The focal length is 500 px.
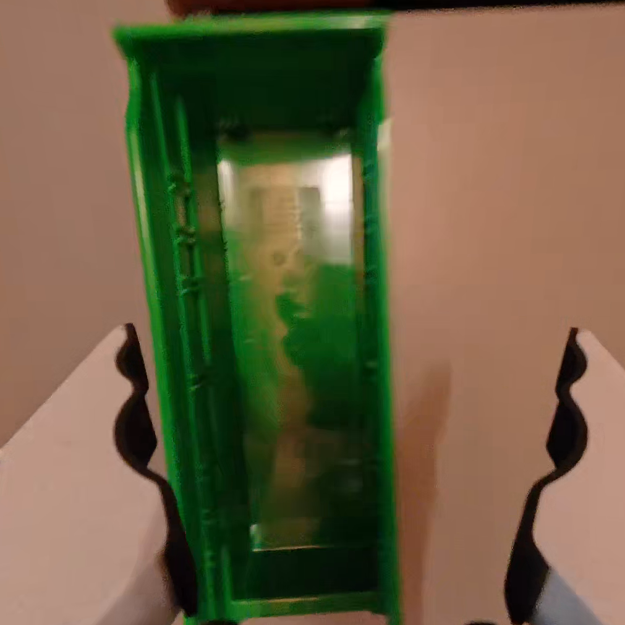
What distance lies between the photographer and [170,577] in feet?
0.222

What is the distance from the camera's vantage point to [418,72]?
30.4 cm

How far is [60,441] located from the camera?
0.299 feet

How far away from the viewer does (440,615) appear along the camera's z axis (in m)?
0.319

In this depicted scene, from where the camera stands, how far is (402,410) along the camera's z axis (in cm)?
31.6

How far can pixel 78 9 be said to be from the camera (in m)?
0.315

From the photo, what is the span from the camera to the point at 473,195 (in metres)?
0.305

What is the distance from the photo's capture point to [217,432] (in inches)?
10.78
